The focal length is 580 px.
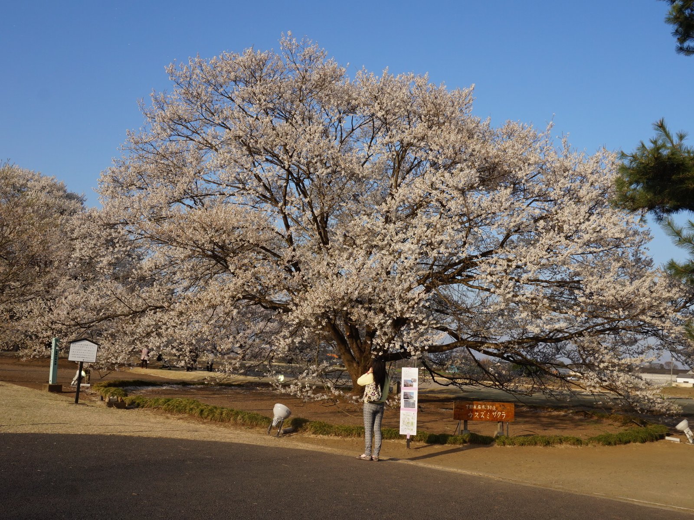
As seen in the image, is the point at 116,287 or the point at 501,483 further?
the point at 116,287

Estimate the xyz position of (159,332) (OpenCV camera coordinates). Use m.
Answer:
(-5.18, 2.01, 16.09)

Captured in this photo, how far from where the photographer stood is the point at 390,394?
21766 millimetres

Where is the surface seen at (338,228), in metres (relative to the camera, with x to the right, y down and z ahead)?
(-0.23, -0.87, 15.88)

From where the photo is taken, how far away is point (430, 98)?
1706 centimetres

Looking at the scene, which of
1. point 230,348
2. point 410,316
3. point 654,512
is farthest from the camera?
point 230,348

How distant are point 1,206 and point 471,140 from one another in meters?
15.8

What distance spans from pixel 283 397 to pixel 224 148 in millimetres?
8959

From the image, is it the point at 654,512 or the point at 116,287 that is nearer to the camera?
the point at 654,512

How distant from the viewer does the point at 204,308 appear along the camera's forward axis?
14.7 metres

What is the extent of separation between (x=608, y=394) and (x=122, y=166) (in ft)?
61.9

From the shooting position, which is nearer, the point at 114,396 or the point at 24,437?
the point at 24,437

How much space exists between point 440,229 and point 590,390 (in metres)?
5.50

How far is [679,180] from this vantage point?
10945 millimetres

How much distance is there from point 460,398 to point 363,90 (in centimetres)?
1391

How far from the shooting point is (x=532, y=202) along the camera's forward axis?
15688mm

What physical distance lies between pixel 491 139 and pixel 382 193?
149 inches

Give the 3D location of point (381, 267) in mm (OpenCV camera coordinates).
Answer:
(808, 170, 13781)

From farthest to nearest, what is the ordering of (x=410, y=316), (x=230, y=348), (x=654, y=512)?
(x=230, y=348) → (x=410, y=316) → (x=654, y=512)

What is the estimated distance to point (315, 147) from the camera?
592 inches

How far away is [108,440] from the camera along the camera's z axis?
8.78m

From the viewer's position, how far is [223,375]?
18.9 metres

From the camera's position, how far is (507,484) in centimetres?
874
